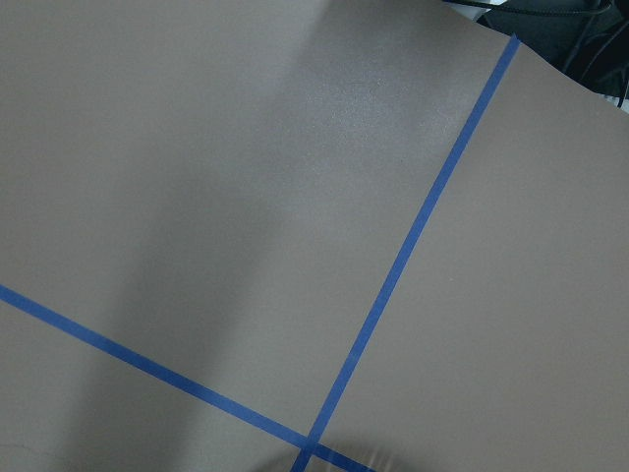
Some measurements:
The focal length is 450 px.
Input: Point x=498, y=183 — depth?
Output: 40.7 cm
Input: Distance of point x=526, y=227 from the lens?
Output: 40.7 cm
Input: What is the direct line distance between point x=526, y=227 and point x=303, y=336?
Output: 22.2 cm
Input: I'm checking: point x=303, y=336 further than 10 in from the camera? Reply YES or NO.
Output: YES
